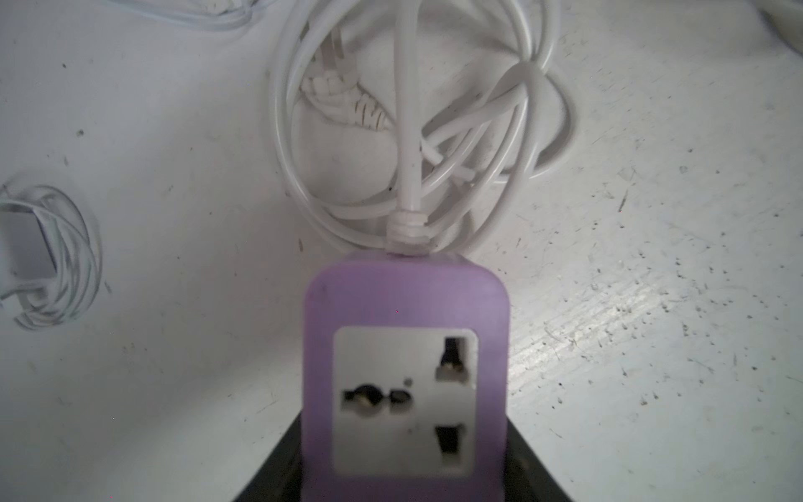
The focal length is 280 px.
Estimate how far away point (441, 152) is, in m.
0.16
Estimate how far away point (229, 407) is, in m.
0.20
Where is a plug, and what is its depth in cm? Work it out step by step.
Position in the image: (408, 321)
Endpoints: (303, 375), (506, 380)
Size in pixels = sqrt((506 - 303)^2 + (380 - 375)^2) = 203 px
True size: about 4.7 cm
Distance = focal length * true size / size in pixels = 280 * 4.7 / 203 = 6.5 cm
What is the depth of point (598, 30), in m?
0.15
